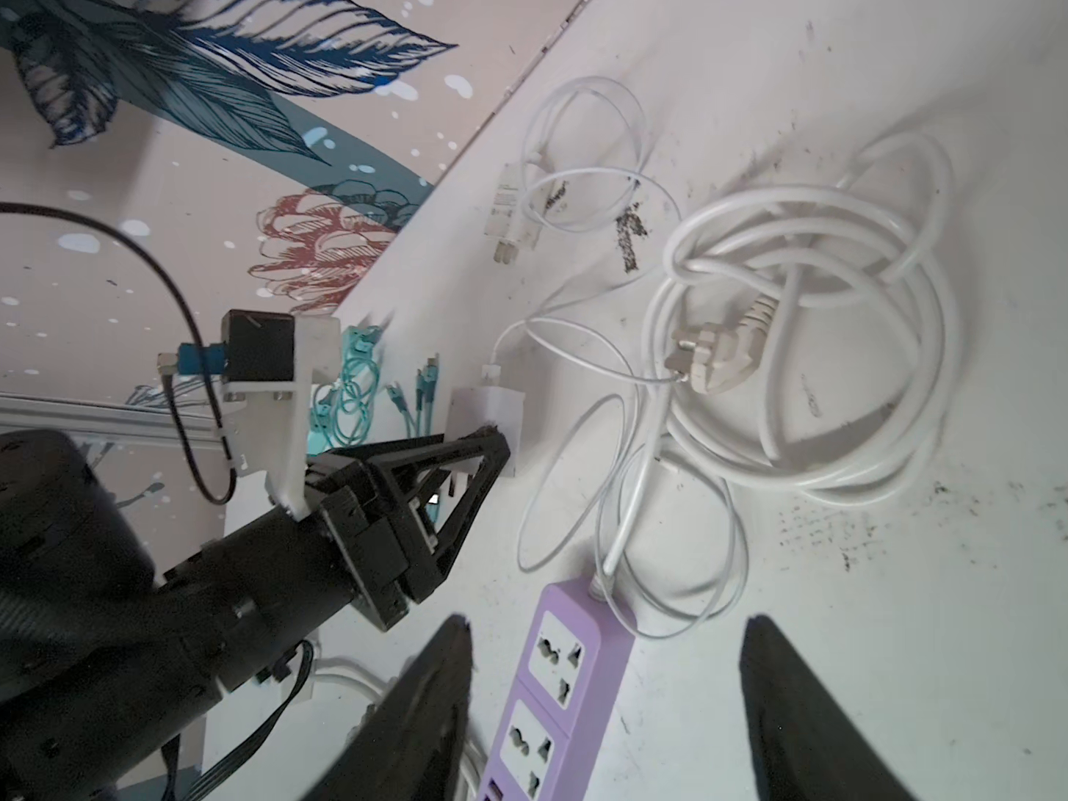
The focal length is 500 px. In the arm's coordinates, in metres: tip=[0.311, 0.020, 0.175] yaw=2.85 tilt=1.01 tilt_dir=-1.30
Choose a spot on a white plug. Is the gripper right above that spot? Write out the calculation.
White plug: pixel (720, 353)
Spot straight below the gripper: (846, 583)
Gap right in the picture ~ -0.036 m
Gap up in the picture ~ 0.100 m
Picture right, in the arm's axes = (cos(yaw), sin(yaw)) = (cos(2.85), sin(2.85)) = (-0.958, 0.287)
Picture up, in the arm's axes = (-sin(yaw), cos(yaw)) = (-0.287, -0.958)
Move = gap right * picture right + gap up * picture up = -0.036 * (-0.958, 0.287) + 0.100 * (-0.287, -0.958) = (0.006, -0.106) m
Goal = tip + move = (0.311, 0.020) + (0.006, -0.106) = (0.317, -0.086) m
Distance to move = sqrt(0.006**2 + (-0.106)**2) = 0.106 m
Lined up (within 0.02 m)? 0.106 >= 0.02, so no
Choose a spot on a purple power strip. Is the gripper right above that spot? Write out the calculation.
Purple power strip: pixel (574, 659)
Spot straight below the gripper: (846, 583)
Gap right in the picture ~ -0.137 m
Gap up in the picture ~ -0.040 m
Picture right, in the arm's axes = (cos(yaw), sin(yaw)) = (cos(2.85), sin(2.85)) = (-0.958, 0.287)
Picture up, in the arm's axes = (-sin(yaw), cos(yaw)) = (-0.287, -0.958)
Move = gap right * picture right + gap up * picture up = -0.137 * (-0.958, 0.287) + (-0.040) * (-0.287, -0.958) = (0.143, -0.001) m
Goal = tip + move = (0.311, 0.020) + (0.143, -0.001) = (0.454, 0.019) m
Distance to move = sqrt(0.143**2 + (-0.001)**2) = 0.143 m
Lined up (within 0.02 m)? 0.143 >= 0.02, so no
